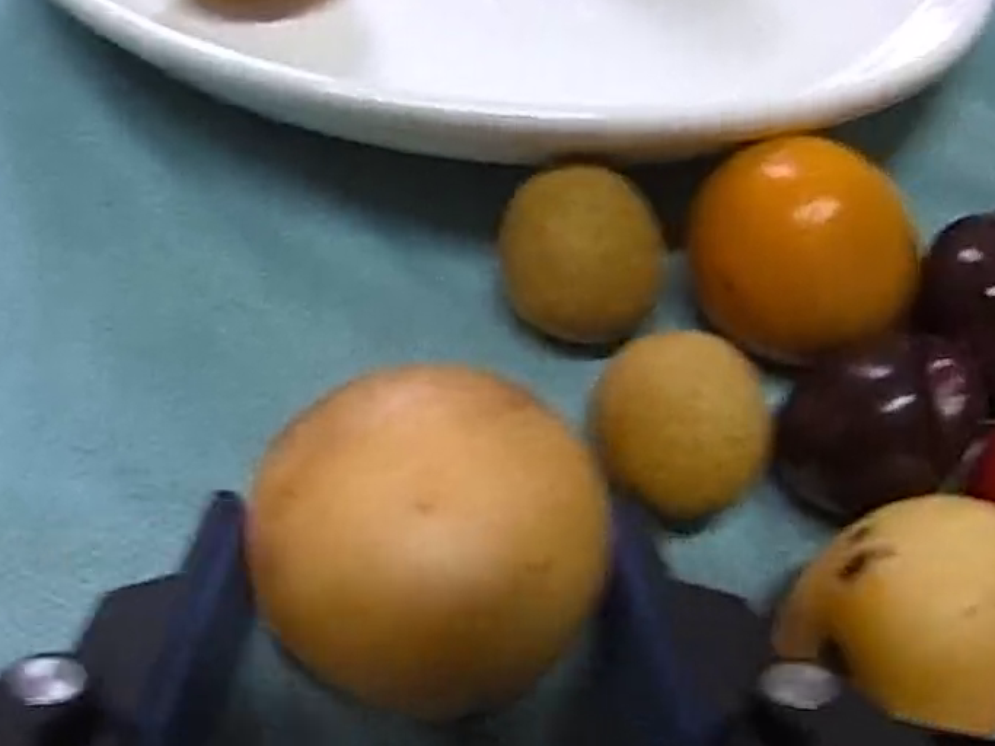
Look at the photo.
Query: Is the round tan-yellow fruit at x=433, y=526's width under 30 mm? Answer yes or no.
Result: No.
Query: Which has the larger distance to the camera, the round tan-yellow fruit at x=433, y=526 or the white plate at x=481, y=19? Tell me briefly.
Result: The white plate is farther.
